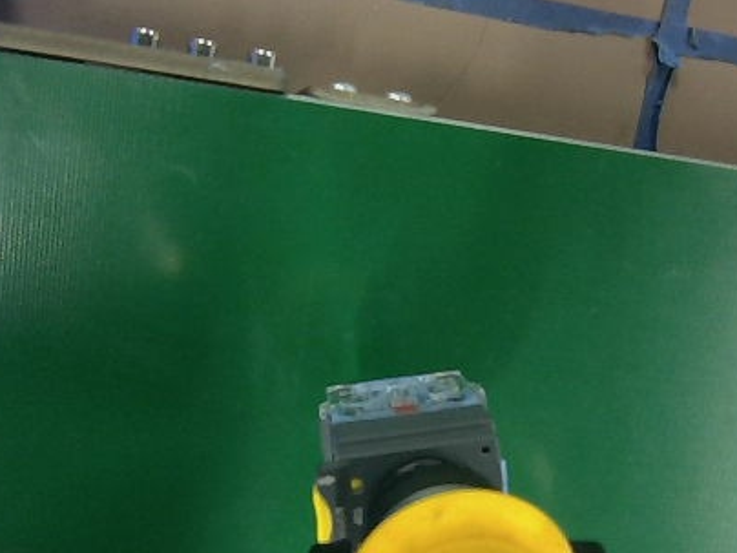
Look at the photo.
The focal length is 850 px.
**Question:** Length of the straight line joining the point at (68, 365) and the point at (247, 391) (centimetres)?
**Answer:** 4.4 centimetres

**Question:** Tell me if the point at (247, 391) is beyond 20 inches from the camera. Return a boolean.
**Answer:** false

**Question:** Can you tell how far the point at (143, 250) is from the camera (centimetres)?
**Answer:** 20.9 centimetres

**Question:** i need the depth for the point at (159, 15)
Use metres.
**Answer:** 0.268 metres

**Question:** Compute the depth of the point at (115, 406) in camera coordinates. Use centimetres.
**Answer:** 21.3 centimetres

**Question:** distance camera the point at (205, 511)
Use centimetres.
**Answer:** 22.0 centimetres

